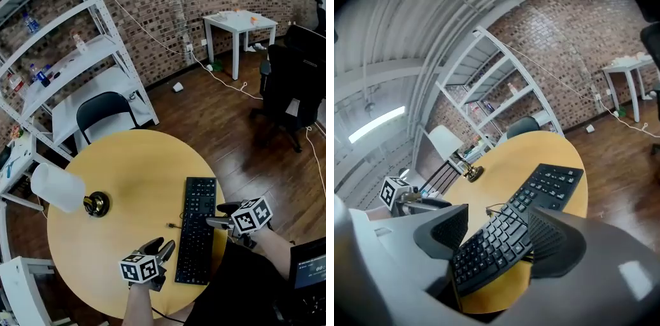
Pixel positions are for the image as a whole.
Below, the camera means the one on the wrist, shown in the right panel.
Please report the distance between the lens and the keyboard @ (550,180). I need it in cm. 20.9 cm
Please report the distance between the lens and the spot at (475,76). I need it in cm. 145.8 cm
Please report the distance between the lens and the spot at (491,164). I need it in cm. 63.7 cm
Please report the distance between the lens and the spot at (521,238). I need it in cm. 14.8 cm
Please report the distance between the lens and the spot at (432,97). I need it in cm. 202.1 cm
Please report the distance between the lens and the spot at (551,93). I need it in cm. 124.7 cm
